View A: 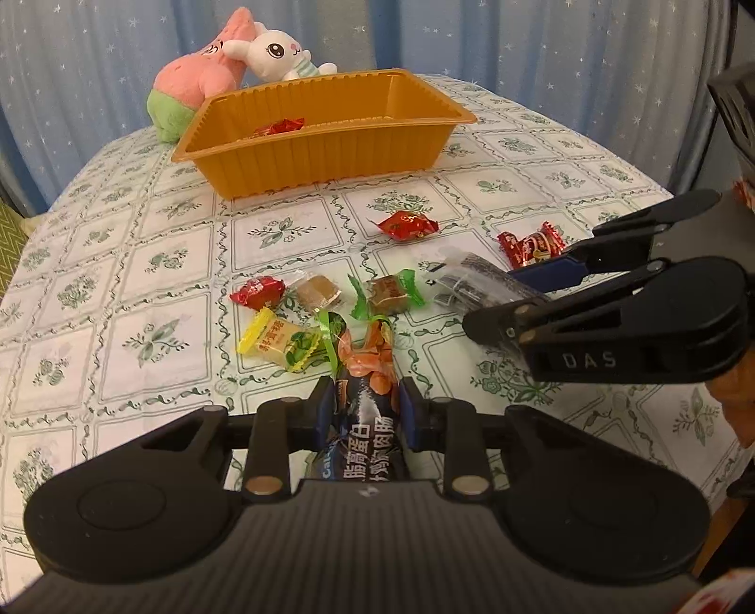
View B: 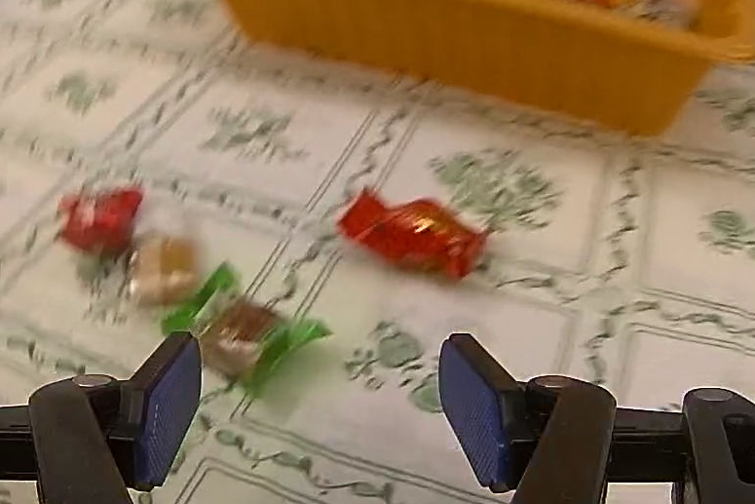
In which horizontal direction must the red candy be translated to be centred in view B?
right

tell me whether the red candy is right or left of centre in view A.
right

